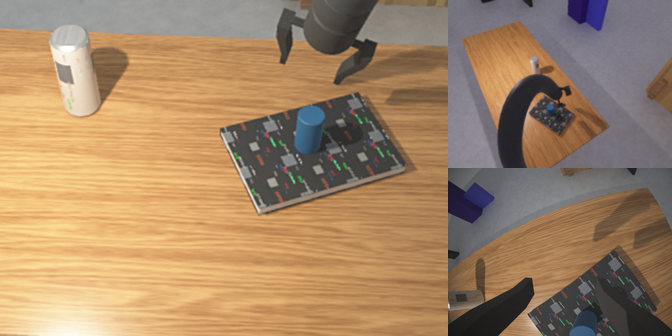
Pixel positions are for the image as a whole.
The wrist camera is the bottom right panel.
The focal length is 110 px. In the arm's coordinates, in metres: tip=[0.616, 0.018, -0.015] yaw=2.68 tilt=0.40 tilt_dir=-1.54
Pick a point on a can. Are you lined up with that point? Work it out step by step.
Can: pixel (463, 299)
Where the gripper would land: (576, 281)
Error right in the picture ~ -0.291 m
Error up in the picture ~ -0.077 m
Picture right, in the arm's axes = (cos(yaw), sin(yaw)) = (cos(2.68), sin(2.68)) = (-0.895, 0.445)
Picture up, in the arm's axes = (-sin(yaw), cos(yaw)) = (-0.445, -0.895)
Move = error right * picture right + error up * picture up = -0.291 * (-0.895, 0.445) + (-0.077) * (-0.445, -0.895) = (0.295, -0.061) m
New position = tip + move = (0.616, 0.018) + (0.295, -0.061) = (0.911, -0.043) m
Length of the move = sqrt(0.295**2 + (-0.061)**2) = 0.301 m
Lined up (within 0.02 m)? 0.301 >= 0.02, so no
